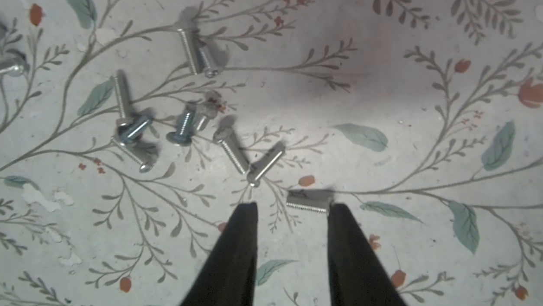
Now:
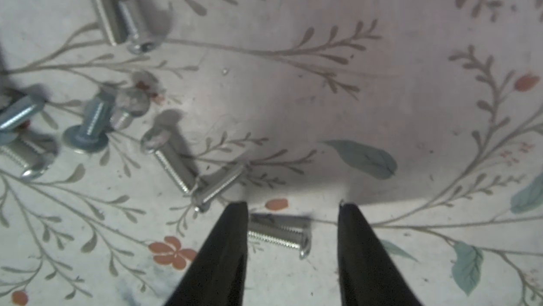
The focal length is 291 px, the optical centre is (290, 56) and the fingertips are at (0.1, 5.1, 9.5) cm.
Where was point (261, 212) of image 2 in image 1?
[296, 188]
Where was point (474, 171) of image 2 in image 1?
[445, 137]
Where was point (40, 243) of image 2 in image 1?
[142, 232]
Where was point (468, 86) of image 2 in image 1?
[422, 74]
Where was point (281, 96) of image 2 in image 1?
[299, 96]
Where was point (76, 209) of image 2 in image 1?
[168, 199]
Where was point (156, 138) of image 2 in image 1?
[222, 133]
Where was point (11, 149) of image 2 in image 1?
[132, 152]
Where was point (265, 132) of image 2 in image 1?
[292, 124]
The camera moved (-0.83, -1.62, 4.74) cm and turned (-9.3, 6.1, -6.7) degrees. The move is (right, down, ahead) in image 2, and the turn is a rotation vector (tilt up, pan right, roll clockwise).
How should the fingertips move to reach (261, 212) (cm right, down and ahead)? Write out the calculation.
Match in image 1: (296, 188)
Lens distortion: small
Corrected for the turn = (296, 188) rotated by (9.3, -6.1, 6.7) degrees = (253, 133)
Parallax in y = 133 - 212 = -79 px
Pixels from centre = 133 - 56 = 77 px
Depth = (focal length * move down - pixels from centre * move ahead) / parallax = (291 * (-1.62) - 77 * 4.74) / (-79) = (-471.42 - 364.98) / (-79) = -836.4 / (-79) = 10.6 cm
Right of the camera: about -1.1 cm
Down from the camera: about 5.3 cm
Offset = (right, down, depth) - fingertips = (-1.1, 5.3, 10.6) - (0.1, 5.1, 9.5) = (-1.2, 0.2, 1.1) cm
Would closing now pinch that exact spot? maybe
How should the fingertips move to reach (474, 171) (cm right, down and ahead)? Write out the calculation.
Match in image 1: (445, 137)
Lens distortion: small
Corrected for the turn = (445, 137) rotated by (9.3, -6.1, 6.7) degrees = (396, 100)
Parallax in x = 396 - 474 = -78 px
Pixels from centre = 396 - 290 = 106 px
Depth = (focal length * move right - pixels from centre * move ahead) / parallax = (291 * (-0.83) - 106 * 4.74) / (-78) = (-241.53 - 502.44) / (-78) = -743.97 / (-78) = 9.5 cm
Right of the camera: about 6.0 cm
Down from the camera: about 3.5 cm
Offset = (right, down, depth) - fingertips = (6.0, 3.5, 9.5) - (0.1, 5.1, 9.5) = (5.9, -1.6, 0.0) cm
Would closing now pinch that exact spot? no
